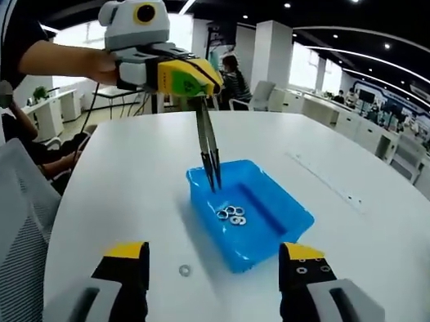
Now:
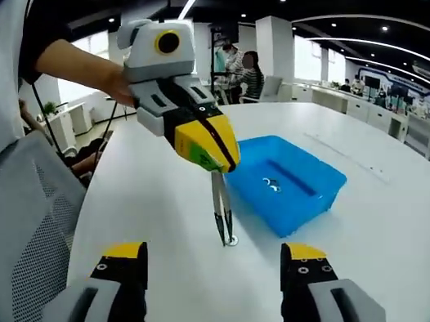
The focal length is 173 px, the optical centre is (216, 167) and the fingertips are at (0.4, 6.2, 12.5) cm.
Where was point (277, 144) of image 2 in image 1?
[250, 170]
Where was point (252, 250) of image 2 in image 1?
[205, 283]
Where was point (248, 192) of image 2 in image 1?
[211, 220]
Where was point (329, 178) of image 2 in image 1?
[296, 217]
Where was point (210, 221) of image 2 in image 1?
[171, 246]
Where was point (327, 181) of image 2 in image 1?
[294, 219]
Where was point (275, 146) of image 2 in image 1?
[247, 172]
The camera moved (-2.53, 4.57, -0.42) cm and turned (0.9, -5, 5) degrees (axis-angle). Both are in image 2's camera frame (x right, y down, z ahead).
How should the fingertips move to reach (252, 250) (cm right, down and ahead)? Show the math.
Match in image 1: (205, 283)
Lens distortion: too large to triangulate
Depth by eye ≈ 16.9 cm
Right of the camera ≈ 3.9 cm
Down from the camera ≈ 9.0 cm
From the fingertips = (right, down, depth) − fingertips = (3.9, 9.0, 16.9) − (0.4, 6.2, 12.5) = (3.5, 2.8, 4.4) cm
Is that point where the fingertips would close? no
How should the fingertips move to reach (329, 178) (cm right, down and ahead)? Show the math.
Match in image 1: (296, 217)
Lens distortion: too large to triangulate
Depth by eye ≈ 21.2 cm
Right of the camera ≈ 16.3 cm
Down from the camera ≈ 1.7 cm
From the fingertips = (right, down, depth) − fingertips = (16.3, 1.7, 21.2) − (0.4, 6.2, 12.5) = (15.9, -4.5, 8.7) cm
Is that point where the fingertips would close? no
